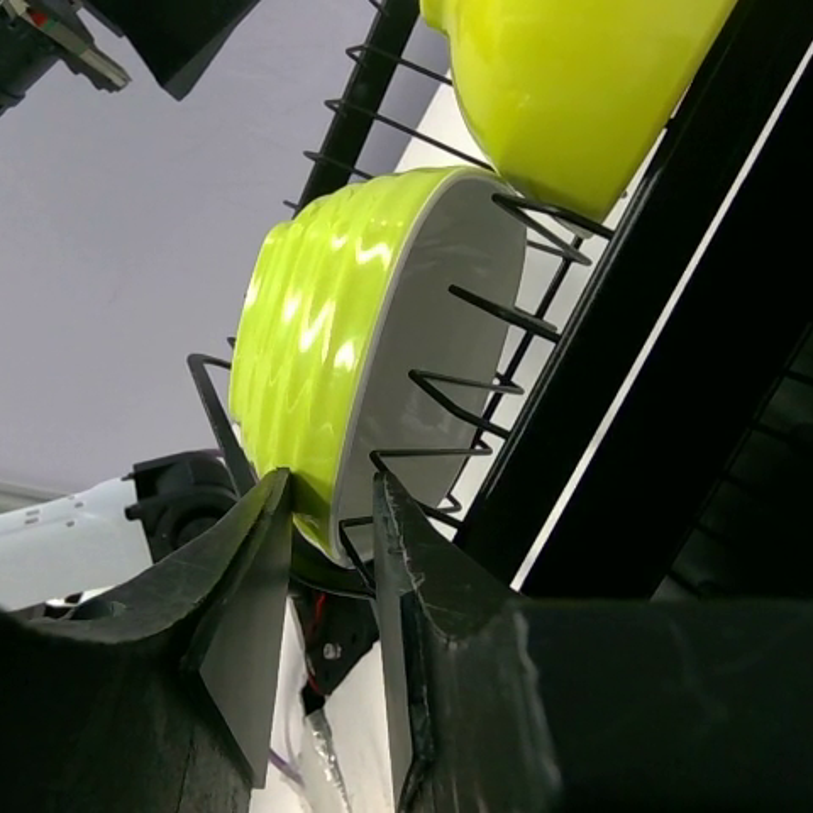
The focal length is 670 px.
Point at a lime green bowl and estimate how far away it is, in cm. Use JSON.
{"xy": [320, 292], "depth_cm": 15.1}
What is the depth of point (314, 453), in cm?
14.9
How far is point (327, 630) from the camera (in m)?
0.47
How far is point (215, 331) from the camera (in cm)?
72.4
